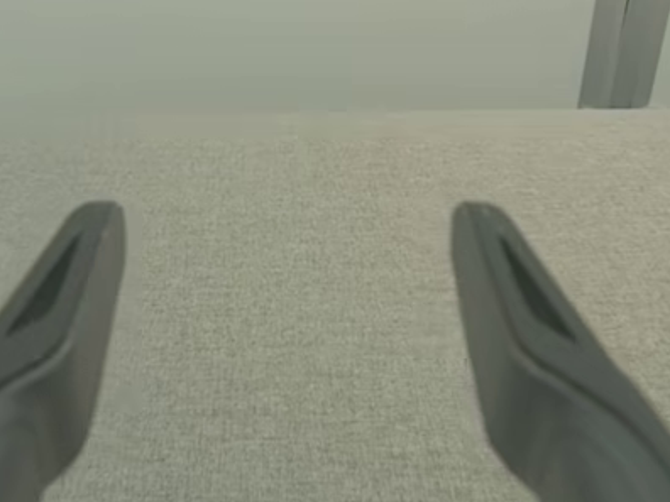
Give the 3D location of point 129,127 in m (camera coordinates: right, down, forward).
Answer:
(-0.125, -0.075, 0.494)

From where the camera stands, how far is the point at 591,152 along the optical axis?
0.47m

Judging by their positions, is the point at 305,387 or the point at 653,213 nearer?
the point at 305,387

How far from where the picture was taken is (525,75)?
836 millimetres

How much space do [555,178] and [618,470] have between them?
372 millimetres

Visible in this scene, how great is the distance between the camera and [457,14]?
796 millimetres

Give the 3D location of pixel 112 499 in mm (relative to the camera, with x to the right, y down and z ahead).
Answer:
(-70, 78, 262)

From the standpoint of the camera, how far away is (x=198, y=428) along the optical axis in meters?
0.28

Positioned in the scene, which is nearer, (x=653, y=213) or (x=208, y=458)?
(x=208, y=458)

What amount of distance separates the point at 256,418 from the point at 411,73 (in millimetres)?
595

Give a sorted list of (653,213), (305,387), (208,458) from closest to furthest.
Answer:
(208,458), (305,387), (653,213)

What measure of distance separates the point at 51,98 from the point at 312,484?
64.9 centimetres

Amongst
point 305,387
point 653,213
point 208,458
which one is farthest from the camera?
point 653,213

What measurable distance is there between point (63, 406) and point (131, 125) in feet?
1.42

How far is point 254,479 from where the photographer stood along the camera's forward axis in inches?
10.61

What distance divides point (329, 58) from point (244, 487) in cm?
60.6

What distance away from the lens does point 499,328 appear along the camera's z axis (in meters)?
0.09

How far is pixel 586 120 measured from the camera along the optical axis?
0.51m

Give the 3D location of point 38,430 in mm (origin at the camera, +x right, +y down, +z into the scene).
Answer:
(-29, 18, 80)

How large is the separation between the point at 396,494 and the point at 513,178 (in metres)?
0.21

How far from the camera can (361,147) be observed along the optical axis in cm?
46.6

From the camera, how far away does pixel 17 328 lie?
0.278 feet
